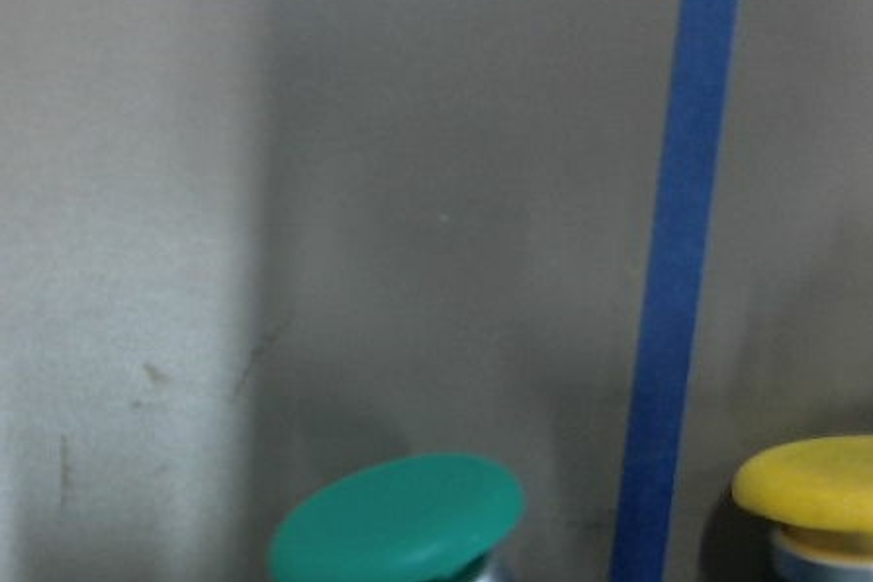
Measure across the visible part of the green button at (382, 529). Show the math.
Actual size ≈ 3.8 cm
Opposite edges: (271, 563), (519, 489)
Apparent size = sqrt((519 - 271)^2 + (563 - 489)^2) = 259 px
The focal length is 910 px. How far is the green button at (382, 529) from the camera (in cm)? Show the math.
Depth = focal length * actual size / apparent size = 910 * 3.8 / 259 = 13.4 cm
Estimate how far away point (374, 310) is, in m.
0.152
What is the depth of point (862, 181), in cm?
15.9
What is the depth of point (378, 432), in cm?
15.5
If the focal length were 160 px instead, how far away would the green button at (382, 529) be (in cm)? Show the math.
Depth = focal length * actual size / apparent size = 160 * 3.8 / 259 = 2.3 cm
